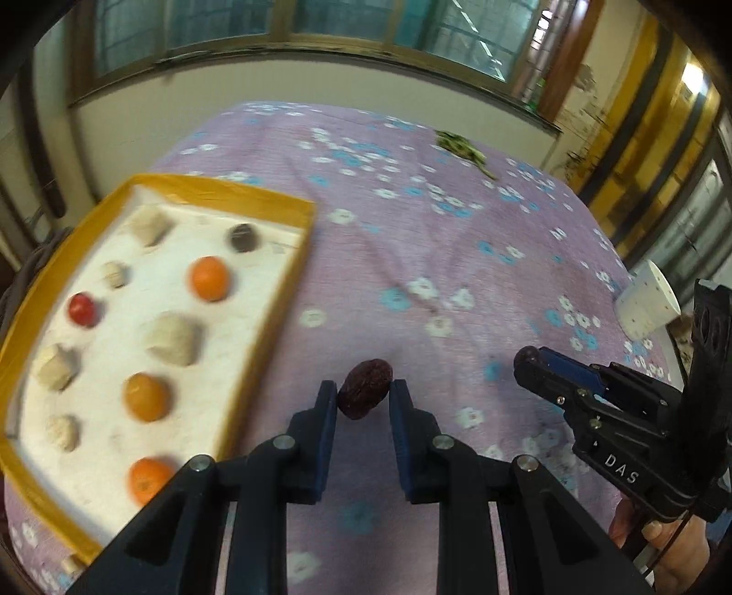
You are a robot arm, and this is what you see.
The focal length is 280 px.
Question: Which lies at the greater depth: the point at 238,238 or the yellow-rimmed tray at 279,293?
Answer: the point at 238,238

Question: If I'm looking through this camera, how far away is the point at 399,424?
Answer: 8.9cm

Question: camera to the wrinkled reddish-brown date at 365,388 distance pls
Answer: 11.9cm

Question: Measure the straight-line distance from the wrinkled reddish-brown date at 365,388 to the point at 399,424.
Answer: 3.2cm

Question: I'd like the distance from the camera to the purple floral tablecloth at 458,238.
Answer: 29.9cm

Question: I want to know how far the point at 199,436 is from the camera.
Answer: 14.6cm

